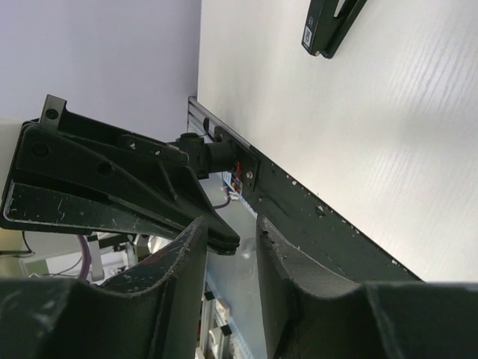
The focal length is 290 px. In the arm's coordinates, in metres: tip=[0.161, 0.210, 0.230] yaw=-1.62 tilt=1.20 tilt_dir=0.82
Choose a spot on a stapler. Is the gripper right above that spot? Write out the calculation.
Stapler: pixel (332, 26)
Spot straight below the gripper: (461, 180)
Error right in the picture: about -0.143 m
Error up in the picture: about 0.151 m
Picture right, in the arm's axes = (cos(yaw), sin(yaw)) = (cos(-1.62), sin(-1.62)) = (-0.049, -0.999)
Picture up, in the arm's axes = (-sin(yaw), cos(yaw)) = (0.999, -0.049)
Move = error right * picture right + error up * picture up = -0.143 * (-0.049, -0.999) + 0.151 * (0.999, -0.049) = (0.158, 0.135) m
Goal = tip + move = (0.161, 0.210) + (0.158, 0.135) = (0.319, 0.345) m
Length of the move = sqrt(0.158^2 + 0.135^2) = 0.208 m
Lined up (within 0.02 m)? 0.208 >= 0.02, so no
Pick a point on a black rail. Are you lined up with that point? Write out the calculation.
Black rail: pixel (313, 213)
Spot straight below the gripper: (461, 180)
Error right in the picture: about -0.180 m
Error up in the picture: about -0.087 m
Picture right, in the arm's axes = (cos(yaw), sin(yaw)) = (cos(-1.62), sin(-1.62)) = (-0.049, -0.999)
Picture up, in the arm's axes = (-sin(yaw), cos(yaw)) = (0.999, -0.049)
Move = error right * picture right + error up * picture up = -0.180 * (-0.049, -0.999) + (-0.087) * (0.999, -0.049) = (-0.078, 0.184) m
Goal = tip + move = (0.161, 0.210) + (-0.078, 0.184) = (0.083, 0.394) m
Length of the move = sqrt((-0.078)^2 + 0.184^2) = 0.200 m
Lined up (within 0.02 m)? 0.200 >= 0.02, so no
